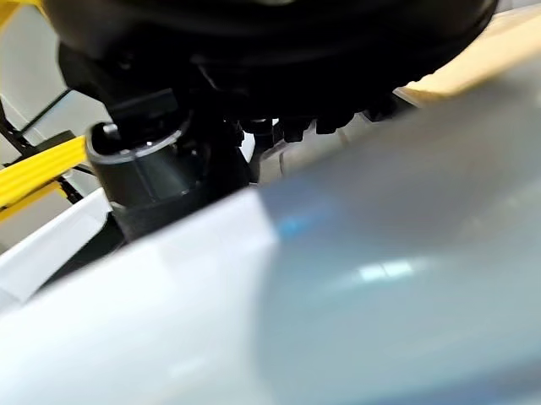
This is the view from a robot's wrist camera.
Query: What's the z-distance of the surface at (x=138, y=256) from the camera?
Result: 0.070 metres.
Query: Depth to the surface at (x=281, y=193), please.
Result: 0.078 metres.
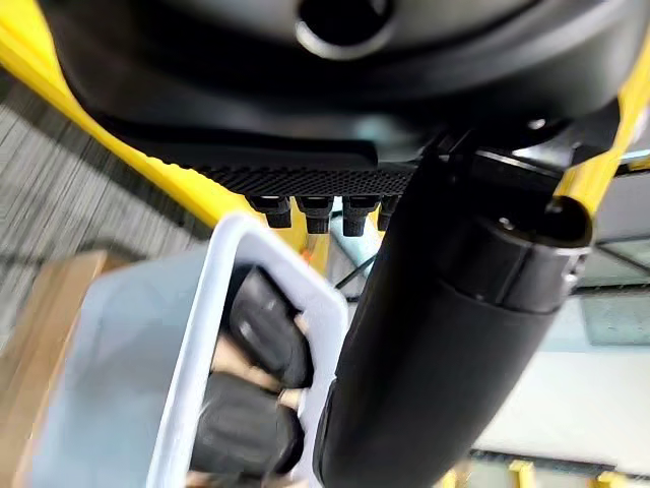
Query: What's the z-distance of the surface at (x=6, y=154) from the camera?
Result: 0.540 metres.
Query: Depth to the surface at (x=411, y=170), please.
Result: 0.076 metres.
